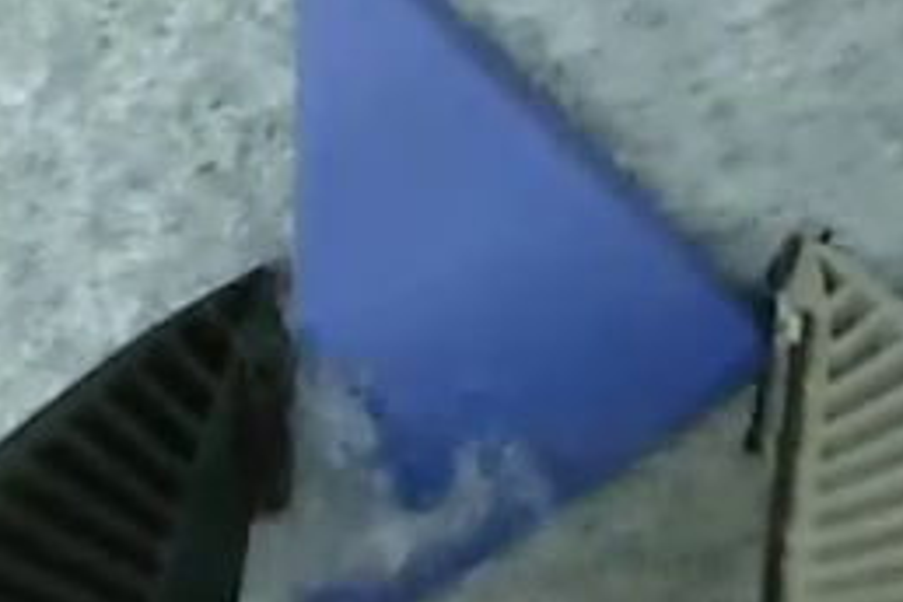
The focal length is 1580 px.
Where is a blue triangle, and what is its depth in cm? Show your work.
Location: (512, 330)
Edge pixels: (295, 285), (729, 285)
Size in the image = 729 - 295 = 434 px
Actual size ≈ 3.2 cm
Distance = focal length · actual size / size in the image = 1580 · 3.2 / 434 = 11.6 cm
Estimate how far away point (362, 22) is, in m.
0.105
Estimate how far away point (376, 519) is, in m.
0.125
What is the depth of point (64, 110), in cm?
10.9
